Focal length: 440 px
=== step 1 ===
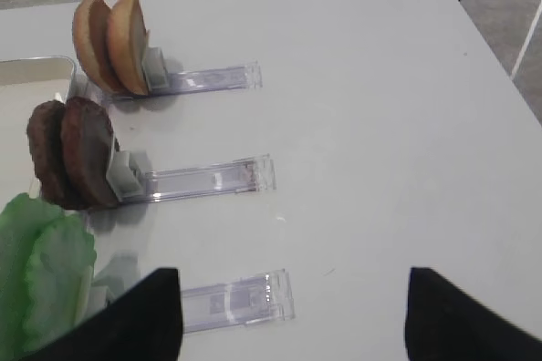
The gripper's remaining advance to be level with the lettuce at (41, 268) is 0.117 m.
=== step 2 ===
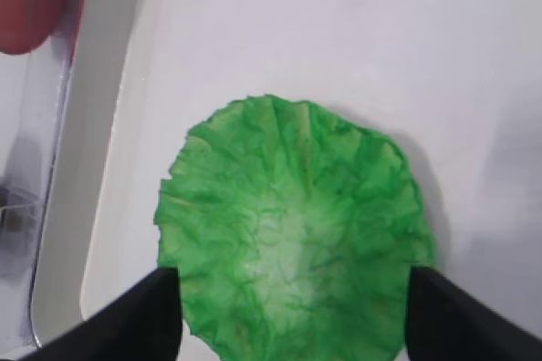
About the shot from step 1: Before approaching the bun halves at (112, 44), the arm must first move 0.167 m to the left and 0.053 m up.
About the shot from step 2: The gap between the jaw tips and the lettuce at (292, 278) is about 0.062 m.
